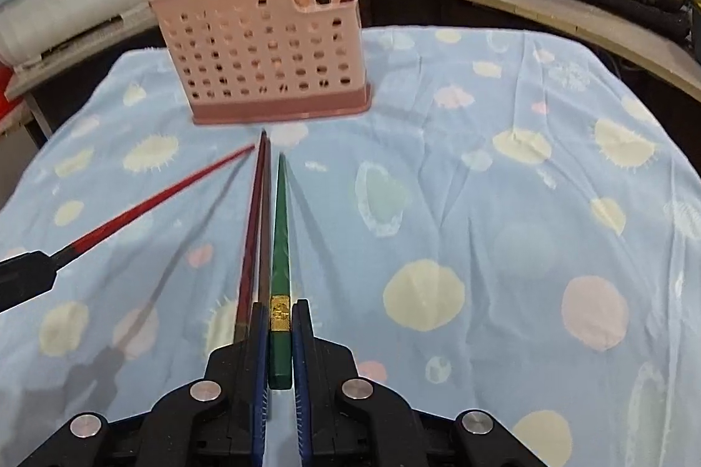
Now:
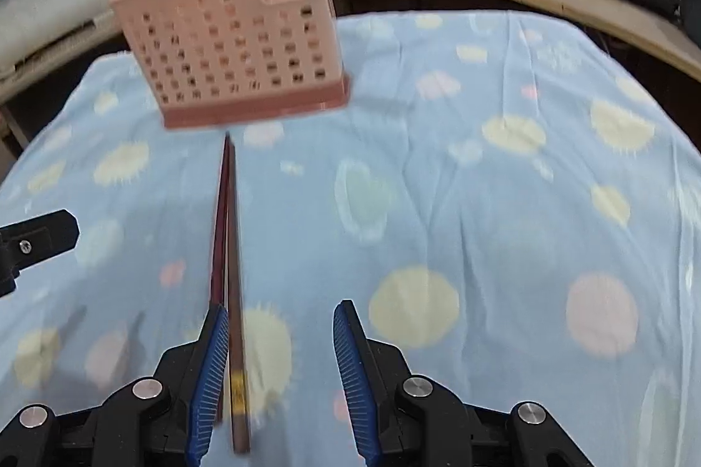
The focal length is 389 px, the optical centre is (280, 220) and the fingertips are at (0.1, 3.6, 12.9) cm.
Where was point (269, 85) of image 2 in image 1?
[297, 89]
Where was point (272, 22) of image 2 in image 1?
[303, 29]
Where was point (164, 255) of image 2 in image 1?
[192, 239]
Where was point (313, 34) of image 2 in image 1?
[341, 43]
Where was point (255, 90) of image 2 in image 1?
[282, 92]
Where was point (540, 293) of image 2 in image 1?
[540, 289]
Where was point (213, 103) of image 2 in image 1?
[242, 102]
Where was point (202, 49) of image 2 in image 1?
[235, 50]
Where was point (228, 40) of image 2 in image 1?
[261, 44]
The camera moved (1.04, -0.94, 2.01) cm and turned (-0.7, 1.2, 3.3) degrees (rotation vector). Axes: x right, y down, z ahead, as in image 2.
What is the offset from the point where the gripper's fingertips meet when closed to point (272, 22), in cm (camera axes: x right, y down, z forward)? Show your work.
Same point in image 1: (303, 29)
Lens distortion: too large to triangulate
Depth by eye ≈ 27.5 cm
Right of the camera ≈ -0.7 cm
Down from the camera ≈ -15.5 cm
Offset = (right, down, depth) - fingertips = (-0.7, -15.5, 27.5) - (0.1, 3.6, 12.9) = (-0.8, -19.1, 14.6) cm
Between the fingers? no
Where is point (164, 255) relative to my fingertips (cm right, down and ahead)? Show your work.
Same point in image 1: (192, 239)
Lens distortion: too large to triangulate
Depth by eye ≈ 25.3 cm
Right of the camera ≈ -7.9 cm
Down from the camera ≈ 2.3 cm
Offset = (right, down, depth) - fingertips = (-7.9, 2.3, 25.3) - (0.1, 3.6, 12.9) = (-8.0, -1.3, 12.4) cm
Between the fingers? no
